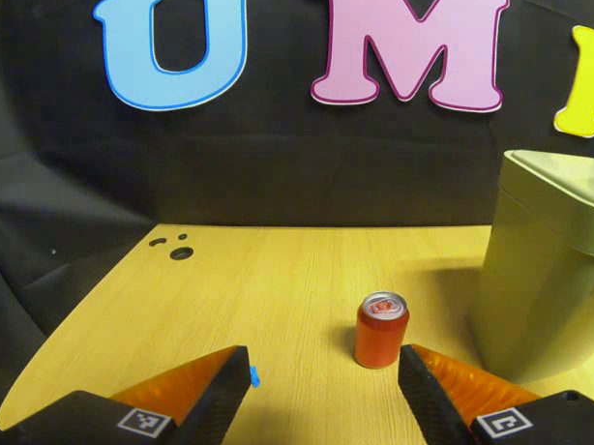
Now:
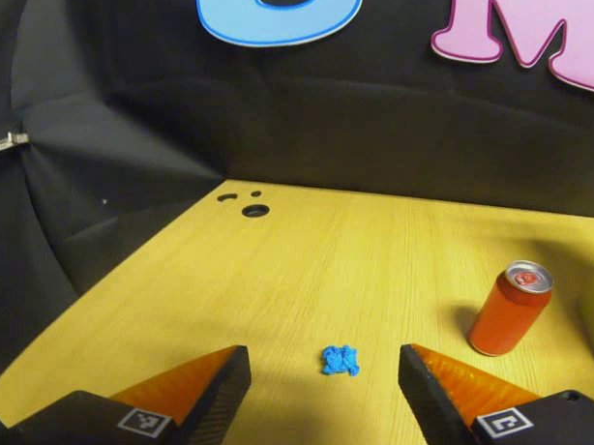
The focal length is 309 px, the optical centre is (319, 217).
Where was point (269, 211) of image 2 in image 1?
[193, 253]
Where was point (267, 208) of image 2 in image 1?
[191, 250]
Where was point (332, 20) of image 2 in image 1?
[221, 81]
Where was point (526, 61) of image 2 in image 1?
[404, 95]
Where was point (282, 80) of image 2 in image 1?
[188, 137]
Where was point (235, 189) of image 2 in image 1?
[164, 233]
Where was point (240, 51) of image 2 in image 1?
[148, 115]
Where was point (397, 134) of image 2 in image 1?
[292, 176]
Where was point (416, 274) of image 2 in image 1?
[313, 300]
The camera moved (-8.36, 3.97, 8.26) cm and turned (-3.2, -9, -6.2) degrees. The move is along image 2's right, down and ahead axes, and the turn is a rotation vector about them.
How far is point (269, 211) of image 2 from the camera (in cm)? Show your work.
In image 1: (193, 253)
Lens distortion: too large to triangulate
Depth: about 58.3 cm
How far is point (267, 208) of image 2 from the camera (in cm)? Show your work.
In image 1: (191, 250)
Lens distortion: too large to triangulate
Depth: about 58.9 cm
